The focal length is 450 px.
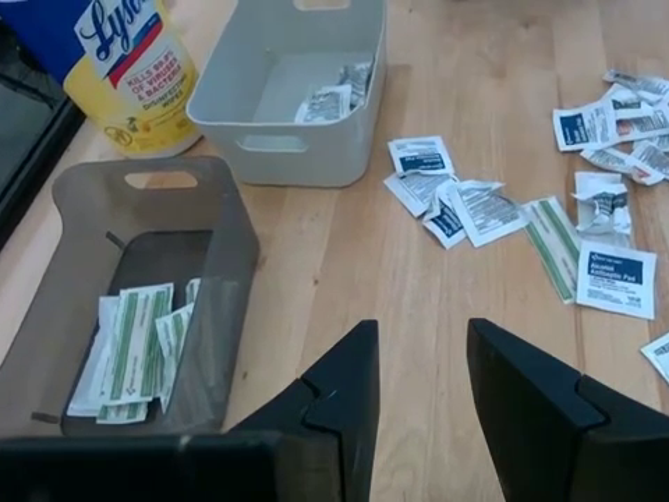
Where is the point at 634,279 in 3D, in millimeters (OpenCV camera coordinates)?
(210, 20, 295)

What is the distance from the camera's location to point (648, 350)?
0.271 metres

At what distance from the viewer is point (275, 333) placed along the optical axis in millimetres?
335

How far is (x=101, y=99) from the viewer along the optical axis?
38.9 centimetres

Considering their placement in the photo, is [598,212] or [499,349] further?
[598,212]

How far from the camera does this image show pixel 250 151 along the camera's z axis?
367mm

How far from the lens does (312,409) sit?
2.54 inches

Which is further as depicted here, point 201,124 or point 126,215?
point 126,215

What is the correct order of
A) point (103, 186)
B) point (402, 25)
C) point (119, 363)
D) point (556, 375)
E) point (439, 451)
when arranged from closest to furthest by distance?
point (556, 375)
point (439, 451)
point (119, 363)
point (103, 186)
point (402, 25)

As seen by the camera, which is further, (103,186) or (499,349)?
(103,186)

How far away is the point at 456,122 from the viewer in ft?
1.336

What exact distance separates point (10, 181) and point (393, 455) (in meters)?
0.430

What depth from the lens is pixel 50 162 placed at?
0.479 metres

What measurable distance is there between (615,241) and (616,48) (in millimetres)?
230

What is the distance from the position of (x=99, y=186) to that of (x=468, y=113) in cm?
31.7

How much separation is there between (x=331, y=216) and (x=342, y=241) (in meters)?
0.028

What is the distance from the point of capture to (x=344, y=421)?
0.062 metres

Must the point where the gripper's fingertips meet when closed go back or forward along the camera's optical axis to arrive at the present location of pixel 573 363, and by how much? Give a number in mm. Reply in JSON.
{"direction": "forward", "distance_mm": 171}

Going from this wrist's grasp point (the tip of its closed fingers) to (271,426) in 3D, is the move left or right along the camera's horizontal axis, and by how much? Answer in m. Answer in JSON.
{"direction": "left", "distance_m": 0.029}

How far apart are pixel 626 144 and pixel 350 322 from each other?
0.897 ft

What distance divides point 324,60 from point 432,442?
389 millimetres

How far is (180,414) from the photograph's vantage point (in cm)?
25.7

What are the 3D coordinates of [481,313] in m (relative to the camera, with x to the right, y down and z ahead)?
(0.104, 0.044, 0.310)

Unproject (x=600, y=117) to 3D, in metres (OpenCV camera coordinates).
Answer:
(0.230, -0.115, 0.369)

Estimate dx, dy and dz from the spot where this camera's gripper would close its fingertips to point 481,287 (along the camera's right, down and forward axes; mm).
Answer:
(87, 7, 212)

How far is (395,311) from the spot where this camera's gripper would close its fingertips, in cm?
22.0

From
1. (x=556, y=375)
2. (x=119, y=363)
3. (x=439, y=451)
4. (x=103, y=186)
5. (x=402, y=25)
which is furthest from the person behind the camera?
(x=402, y=25)
